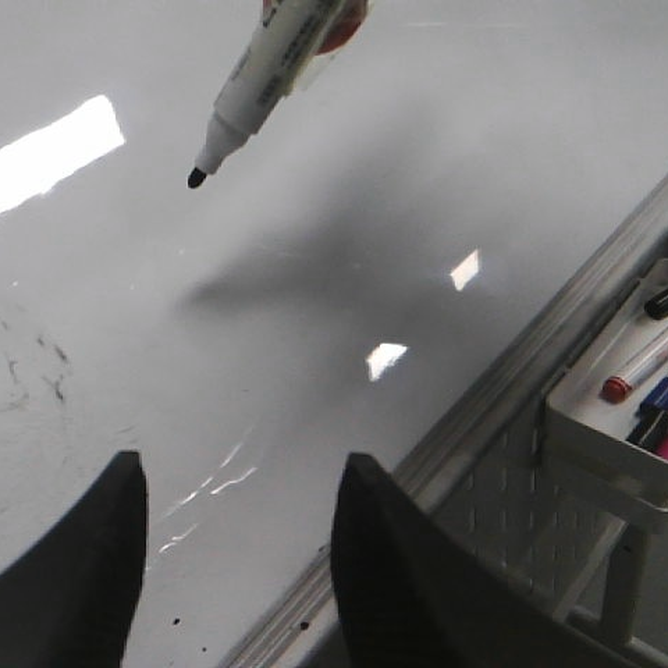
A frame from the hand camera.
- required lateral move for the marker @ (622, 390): Right.
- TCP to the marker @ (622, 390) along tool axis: 0.313 metres.
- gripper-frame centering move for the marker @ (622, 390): 0.259 metres to the right; 0.143 metres down.
